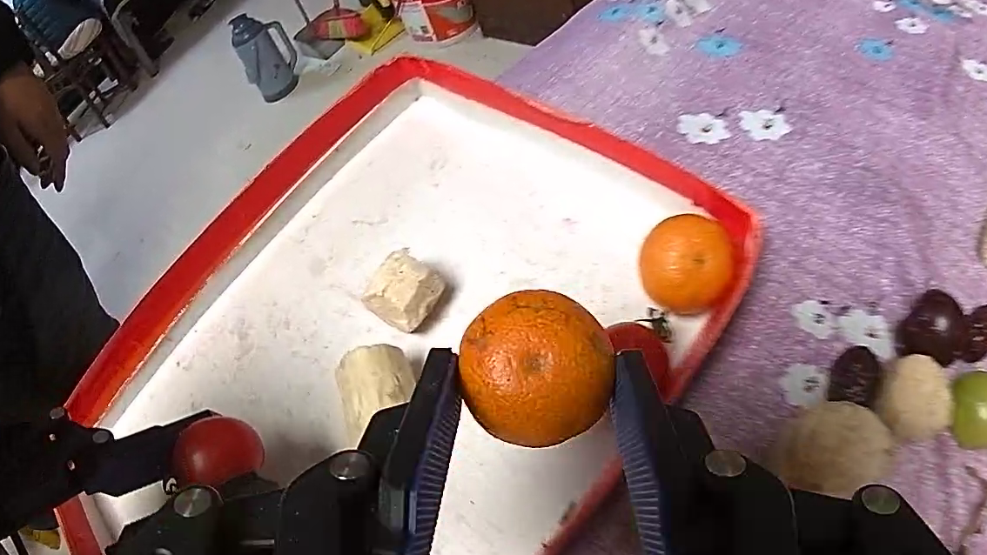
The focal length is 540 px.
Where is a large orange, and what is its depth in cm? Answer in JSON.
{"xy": [536, 368], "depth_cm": 10.8}
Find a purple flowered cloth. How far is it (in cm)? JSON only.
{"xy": [910, 81], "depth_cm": 24.6}
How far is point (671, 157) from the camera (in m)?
0.25
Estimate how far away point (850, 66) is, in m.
0.26
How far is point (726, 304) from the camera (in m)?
0.17
